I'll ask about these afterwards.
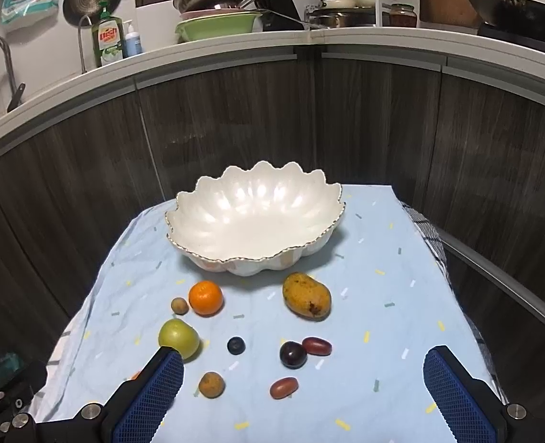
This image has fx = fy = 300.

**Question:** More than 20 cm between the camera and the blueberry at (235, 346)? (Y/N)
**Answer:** Y.

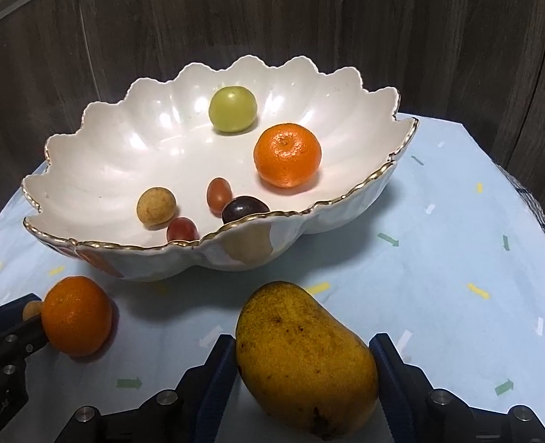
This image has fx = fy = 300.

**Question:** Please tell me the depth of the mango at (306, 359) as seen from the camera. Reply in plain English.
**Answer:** 9.3 cm or so.

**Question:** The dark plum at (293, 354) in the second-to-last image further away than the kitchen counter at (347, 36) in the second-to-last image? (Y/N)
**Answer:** N.

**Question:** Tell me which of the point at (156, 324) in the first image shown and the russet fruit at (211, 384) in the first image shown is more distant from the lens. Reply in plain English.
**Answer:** The point at (156, 324) in the first image shown.

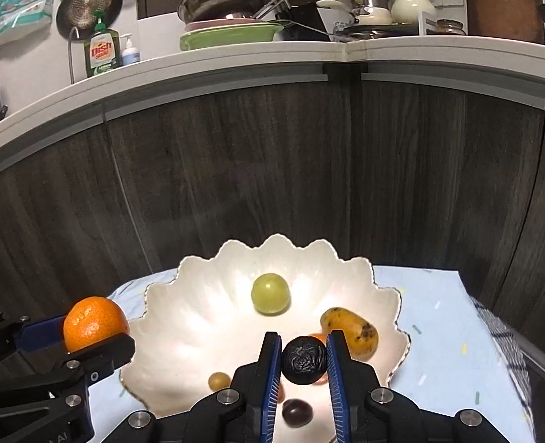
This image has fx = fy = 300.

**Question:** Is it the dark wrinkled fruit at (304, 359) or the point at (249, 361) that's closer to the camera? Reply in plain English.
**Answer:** The dark wrinkled fruit at (304, 359) is nearer.

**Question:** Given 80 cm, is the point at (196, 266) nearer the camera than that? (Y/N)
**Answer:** Y.

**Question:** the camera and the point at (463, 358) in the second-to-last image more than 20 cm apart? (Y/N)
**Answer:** N.

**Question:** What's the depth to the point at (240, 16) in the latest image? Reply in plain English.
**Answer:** That's 67.0 cm.

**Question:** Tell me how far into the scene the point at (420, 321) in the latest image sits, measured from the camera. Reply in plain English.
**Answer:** Looks like 30.3 cm.

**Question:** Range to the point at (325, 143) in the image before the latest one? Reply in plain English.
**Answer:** The point at (325, 143) in the image before the latest one sits about 24.7 cm away.

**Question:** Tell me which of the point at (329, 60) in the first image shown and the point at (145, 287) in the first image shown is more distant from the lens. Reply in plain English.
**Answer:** The point at (329, 60) in the first image shown, I'd say.

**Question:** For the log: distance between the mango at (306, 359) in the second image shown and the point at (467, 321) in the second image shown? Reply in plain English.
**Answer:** Approximately 9.9 cm.

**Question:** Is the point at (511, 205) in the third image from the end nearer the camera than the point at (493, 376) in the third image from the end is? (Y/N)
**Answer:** N.

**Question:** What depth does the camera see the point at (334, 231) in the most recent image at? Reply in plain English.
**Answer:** Its depth is about 66.0 cm.

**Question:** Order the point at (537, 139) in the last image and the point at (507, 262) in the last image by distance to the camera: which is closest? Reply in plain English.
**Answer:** The point at (537, 139) in the last image, I think.

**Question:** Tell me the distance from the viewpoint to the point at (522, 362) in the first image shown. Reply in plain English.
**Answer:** Close to 37.5 cm.

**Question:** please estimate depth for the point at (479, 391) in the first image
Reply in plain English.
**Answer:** It's about 6.0 cm away.

